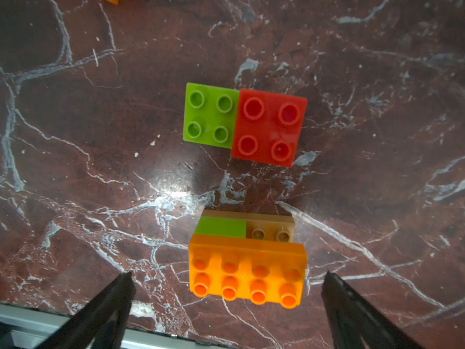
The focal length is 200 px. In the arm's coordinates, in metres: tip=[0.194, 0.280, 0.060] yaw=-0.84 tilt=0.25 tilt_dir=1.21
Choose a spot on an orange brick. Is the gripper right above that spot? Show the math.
Orange brick: at (247, 272)
Where the gripper would land: (229, 271)
Offset right in the picture ≈ 0.010 m
Offset up in the picture ≈ -0.001 m
Picture right, in the arm's axes = (cos(yaw), sin(yaw)) = (cos(-0.84), sin(-0.84)) = (0.667, -0.745)
Picture up, in the arm's axes = (-sin(yaw), cos(yaw)) = (0.745, 0.667)
Move = offset right * picture right + offset up * picture up = 0.010 * (0.667, -0.745) + (-0.001) * (0.745, 0.667) = (0.006, -0.008) m
New position = tip + move = (0.194, 0.280) + (0.006, -0.008) = (0.200, 0.272) m
Length of the move = sqrt(0.006^2 + (-0.008)^2) = 0.010 m
Lined up (within 0.02 m)? 0.010 < 0.02, so yes
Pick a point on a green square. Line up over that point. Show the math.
Green square: at (210, 116)
Where the gripper would land: (229, 271)
Offset right in the picture ≈ -0.015 m
Offset up in the picture ≈ 0.073 m
Picture right, in the arm's axes = (cos(yaw), sin(yaw)) = (cos(-0.84), sin(-0.84)) = (0.667, -0.745)
Picture up, in the arm's axes = (-sin(yaw), cos(yaw)) = (0.745, 0.667)
Move = offset right * picture right + offset up * picture up = -0.015 * (0.667, -0.745) + 0.073 * (0.745, 0.667) = (0.044, 0.060) m
New position = tip + move = (0.194, 0.280) + (0.044, 0.060) = (0.238, 0.340) m
Length of the move = sqrt(0.044^2 + 0.060^2) = 0.074 m
Lined up to begin with (within 0.02 m)? 0.074 >= 0.02, so no
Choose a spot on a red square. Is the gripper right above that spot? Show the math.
Red square: at (268, 127)
Where the gripper would land: (229, 271)
Offset right in the picture ≈ 0.017 m
Offset up in the picture ≈ 0.068 m
Picture right, in the arm's axes = (cos(yaw), sin(yaw)) = (cos(-0.84), sin(-0.84)) = (0.667, -0.745)
Picture up, in the arm's axes = (-sin(yaw), cos(yaw)) = (0.745, 0.667)
Move = offset right * picture right + offset up * picture up = 0.017 * (0.667, -0.745) + 0.068 * (0.745, 0.667) = (0.062, 0.033) m
New position = tip + move = (0.194, 0.280) + (0.062, 0.033) = (0.256, 0.313) m
Length of the move = sqrt(0.062^2 + 0.033^2) = 0.070 m
Lined up (within 0.02 m)? 0.070 >= 0.02, so no
